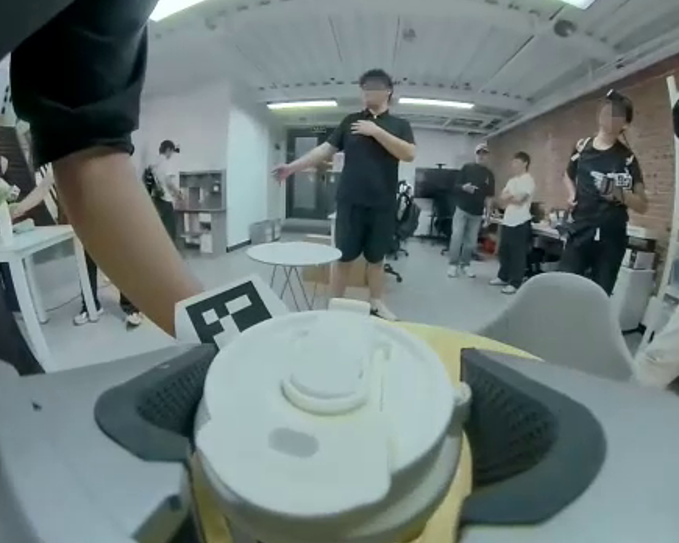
the point at (x=470, y=38) range from camera ... 168 centimetres
the point at (x=497, y=256) depth (from camera) ... 410 centimetres
the point at (x=369, y=28) z distance from camera ... 177 centimetres
measured depth of the point at (x=325, y=303) ... 218 centimetres
3D dist the point at (x=497, y=256) to the point at (x=470, y=38) ... 369 centimetres
the point at (x=512, y=198) distance from viewpoint ... 226 centimetres
